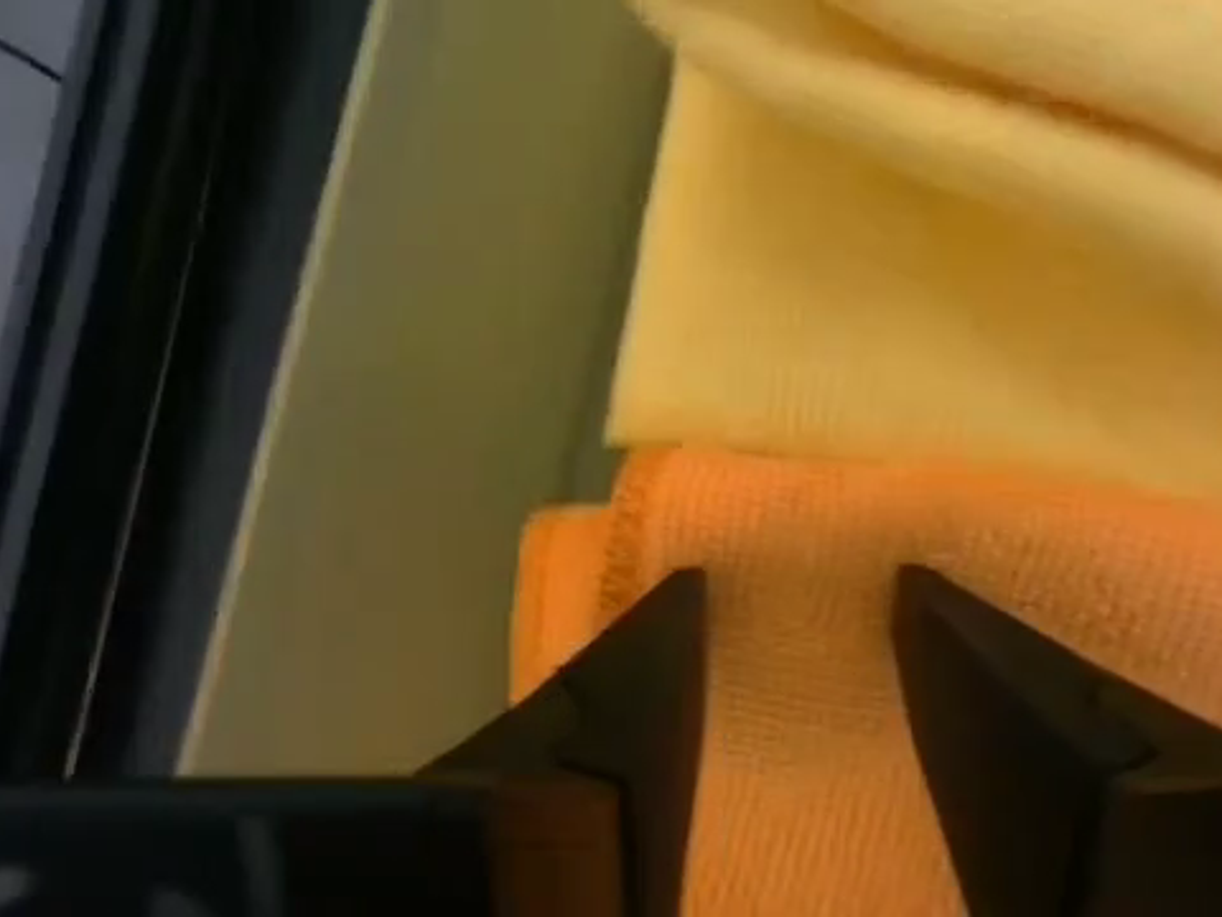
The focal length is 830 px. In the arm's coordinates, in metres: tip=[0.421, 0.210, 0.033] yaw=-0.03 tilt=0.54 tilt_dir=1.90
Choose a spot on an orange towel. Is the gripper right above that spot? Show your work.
Orange towel: at (1131, 640)
Going straight down, the gripper lands at: (806, 609)
Offset right in the image ≈ 0.040 m
Offset up in the image ≈ -0.004 m
Image right, in the arm's axes = (cos(yaw), sin(yaw)) = (cos(-0.03), sin(-0.03)) = (1.000, -0.030)
Image up, in the arm's axes = (-sin(yaw), cos(yaw)) = (0.030, 1.000)
Move = offset right * image right + offset up * image up = 0.040 * (1.000, -0.030) + (-0.004) * (0.030, 1.000) = (0.040, -0.005) m
New position = tip + move = (0.421, 0.210) + (0.040, -0.005) = (0.461, 0.205) m
Length of the move = sqrt(0.040^2 + (-0.005)^2) = 0.040 m
Lined up (within 0.02 m)? 0.040 >= 0.02, so no
